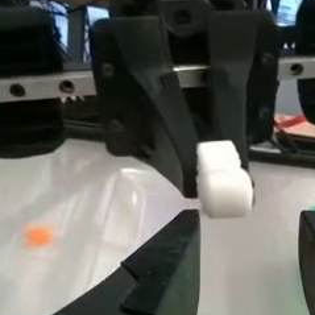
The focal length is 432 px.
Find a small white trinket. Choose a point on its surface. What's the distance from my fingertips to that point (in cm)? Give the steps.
Where the fingertips would meet: pixel (260, 236), depth ≈ 10.9 cm
Small white trinket: pixel (224, 178), depth ≈ 12.2 cm
Forward = object depth - fingertip depth = 12.2 - 10.9 = 1.3 cm
Right of the fingertips ≈ -0.9 cm
Down from the fingertips ≈ -1.4 cm
Total distance = √(forward² + right² + down²) = √(1.3² + (-0.9)² + (-1.4)²) = 2.1 cm
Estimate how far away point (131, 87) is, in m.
0.160
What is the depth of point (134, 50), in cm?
15.8
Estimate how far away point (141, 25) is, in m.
0.163
